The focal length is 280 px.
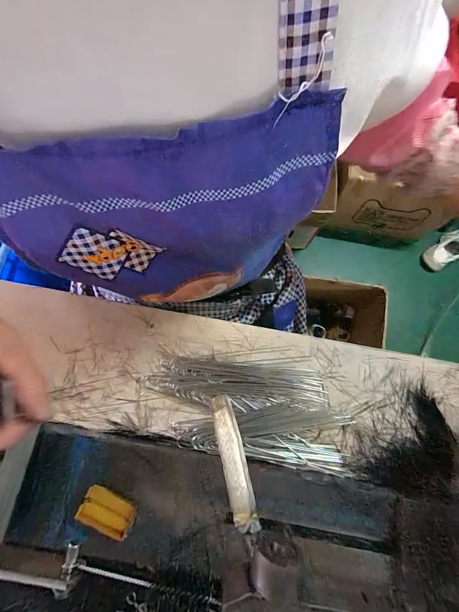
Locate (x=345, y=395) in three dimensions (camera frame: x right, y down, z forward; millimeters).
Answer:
(148, 114, 354)

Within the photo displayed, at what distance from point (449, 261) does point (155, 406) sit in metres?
1.26

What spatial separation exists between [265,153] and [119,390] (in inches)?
12.29

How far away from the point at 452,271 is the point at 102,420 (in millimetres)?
1299

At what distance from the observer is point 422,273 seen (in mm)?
1165

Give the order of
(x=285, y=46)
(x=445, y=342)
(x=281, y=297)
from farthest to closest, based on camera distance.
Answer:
(x=445, y=342), (x=281, y=297), (x=285, y=46)

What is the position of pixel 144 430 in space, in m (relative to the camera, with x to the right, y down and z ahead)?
(-0.103, 0.152, 0.340)

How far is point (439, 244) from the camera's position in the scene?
112.1 centimetres

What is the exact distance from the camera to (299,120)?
0.16 meters

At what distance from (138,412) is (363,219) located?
1.10 metres

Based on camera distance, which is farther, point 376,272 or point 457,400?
point 376,272

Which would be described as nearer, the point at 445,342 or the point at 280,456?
the point at 280,456

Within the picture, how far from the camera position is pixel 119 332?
0.38m

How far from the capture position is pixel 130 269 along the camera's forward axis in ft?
0.81

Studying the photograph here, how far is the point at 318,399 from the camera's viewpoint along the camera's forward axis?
352 millimetres

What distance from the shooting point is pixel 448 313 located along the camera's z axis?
3.542ft

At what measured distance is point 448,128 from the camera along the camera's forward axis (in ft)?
1.00

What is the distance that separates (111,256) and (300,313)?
1.077ft

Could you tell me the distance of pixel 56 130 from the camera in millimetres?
156

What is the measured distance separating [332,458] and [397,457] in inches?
3.04

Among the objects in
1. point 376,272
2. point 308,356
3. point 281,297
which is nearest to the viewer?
point 308,356

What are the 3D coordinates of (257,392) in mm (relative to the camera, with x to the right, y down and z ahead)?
(36, 108, 349)

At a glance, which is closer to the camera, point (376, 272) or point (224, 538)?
point (224, 538)
